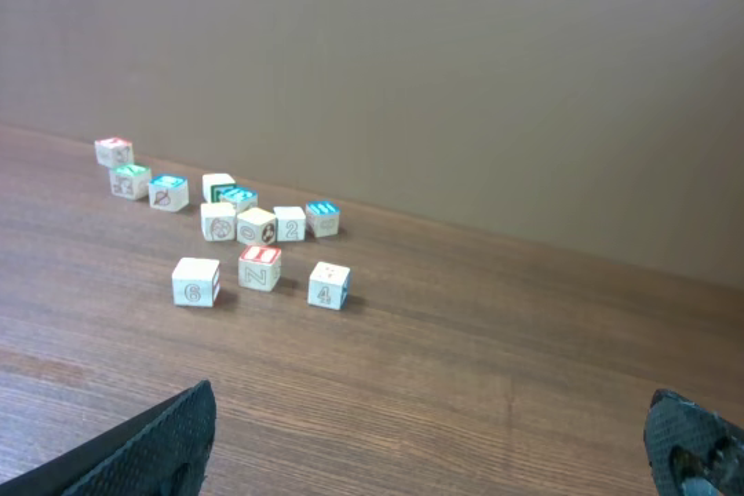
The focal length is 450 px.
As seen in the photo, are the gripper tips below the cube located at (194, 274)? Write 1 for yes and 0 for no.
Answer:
1
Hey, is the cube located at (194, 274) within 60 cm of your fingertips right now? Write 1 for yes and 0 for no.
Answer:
1
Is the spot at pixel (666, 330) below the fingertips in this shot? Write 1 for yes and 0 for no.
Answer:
0
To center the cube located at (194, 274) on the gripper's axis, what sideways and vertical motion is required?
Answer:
left: 19.5 cm; down: 10.1 cm
